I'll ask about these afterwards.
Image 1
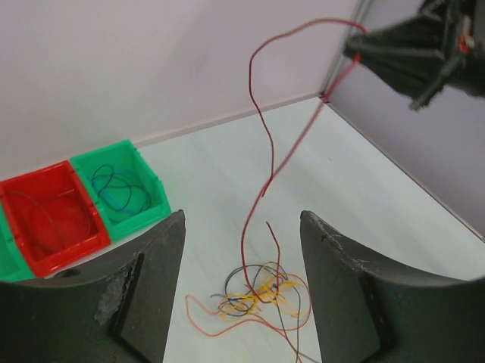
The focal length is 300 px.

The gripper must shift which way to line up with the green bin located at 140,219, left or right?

Left for the green bin located at 140,219.

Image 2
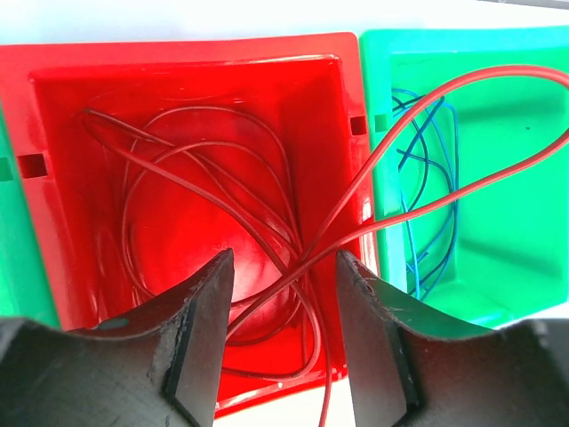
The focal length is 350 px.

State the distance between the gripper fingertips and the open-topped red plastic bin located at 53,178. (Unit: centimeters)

Around 9 centimetres, I'd say.

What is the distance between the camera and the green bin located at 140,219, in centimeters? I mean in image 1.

The green bin located at 140,219 sits about 55 centimetres away.

